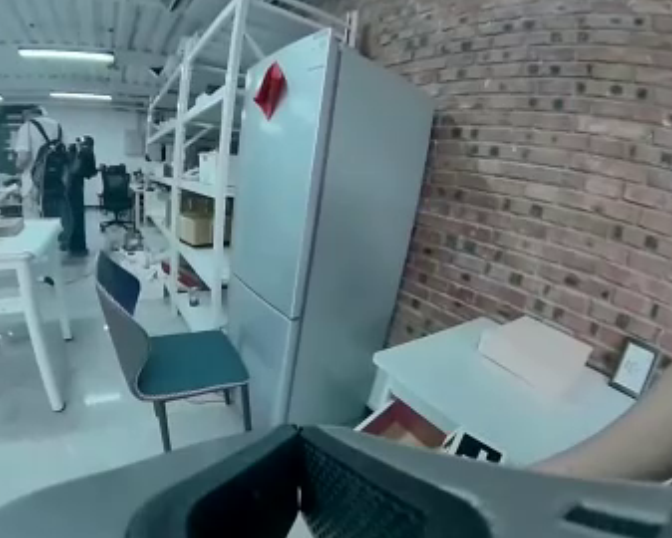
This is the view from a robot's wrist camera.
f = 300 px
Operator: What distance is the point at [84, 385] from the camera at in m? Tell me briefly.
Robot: The distance between the lens and the point at [84, 385] is 1.12 m.
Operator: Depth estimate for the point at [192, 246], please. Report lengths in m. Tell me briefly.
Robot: The point at [192, 246] has a depth from the camera of 1.73 m.
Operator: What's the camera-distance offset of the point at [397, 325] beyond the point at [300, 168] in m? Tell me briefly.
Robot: The point at [397, 325] sits deeper in the scene than the point at [300, 168], by 0.51 m.
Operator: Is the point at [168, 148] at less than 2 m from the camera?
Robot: no
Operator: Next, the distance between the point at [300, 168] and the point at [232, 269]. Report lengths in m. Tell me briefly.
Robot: The Euclidean distance from the point at [300, 168] to the point at [232, 269] measures 0.58 m.
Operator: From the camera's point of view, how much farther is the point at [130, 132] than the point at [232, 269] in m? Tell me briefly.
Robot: The front-to-back separation from the point at [232, 269] back to the point at [130, 132] is 2.88 m.
